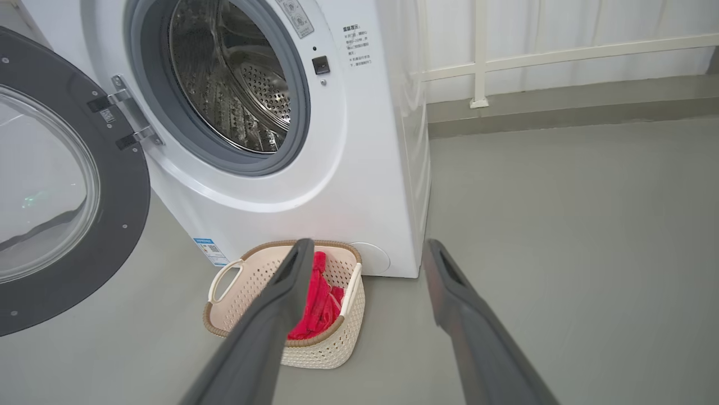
how far between the spot at (418, 347) and the spot at (591, 19)
Give it in millimeters.
1401 mm
Is the spot at (540, 30) more remote from the camera than the spot at (418, 347)?
Yes
What's the as-the-crow-flies distance from the spot at (416, 335) to the spot at (540, 30)? Give it in millimeters.
1308 mm
The spot at (591, 19) is how far from the camera? Give it in millimeters.
1018 mm
